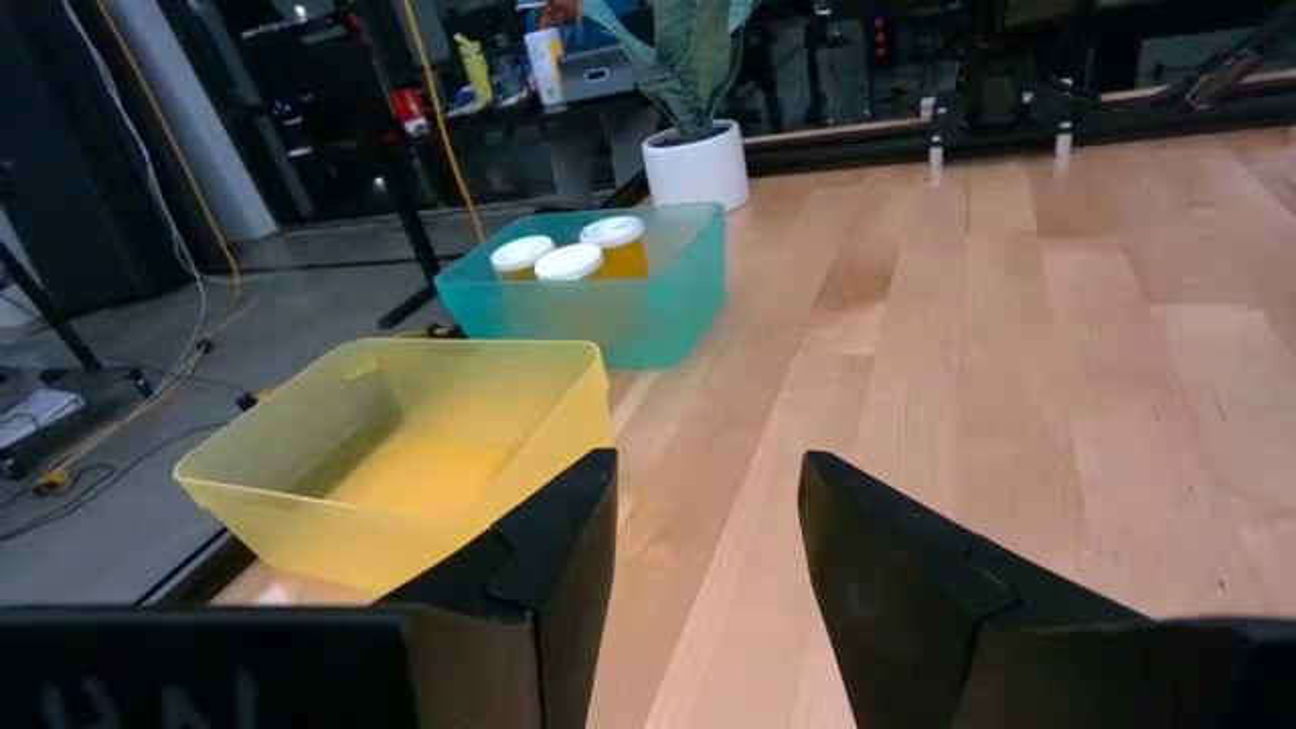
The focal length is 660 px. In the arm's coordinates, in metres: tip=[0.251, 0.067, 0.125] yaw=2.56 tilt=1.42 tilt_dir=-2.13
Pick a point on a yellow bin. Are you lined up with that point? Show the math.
Yellow bin: pixel (395, 456)
Going straight down, the gripper lands: below the picture
Gap right in the picture ~ -0.196 m
Gap up in the picture ~ 0.238 m
Picture right, in the arm's axes = (cos(yaw), sin(yaw)) = (cos(2.56), sin(2.56)) = (-0.836, 0.549)
Picture up, in the arm's axes = (-sin(yaw), cos(yaw)) = (-0.549, -0.836)
Move = gap right * picture right + gap up * picture up = -0.196 * (-0.836, 0.549) + 0.238 * (-0.549, -0.836) = (0.033, -0.307) m
Target = tip + move = (0.251, 0.067) + (0.033, -0.307) = (0.284, -0.240) m
Length of the move = sqrt(0.033**2 + (-0.307)**2) = 0.309 m
Lined up (within 0.02 m)? 0.309 >= 0.02, so no
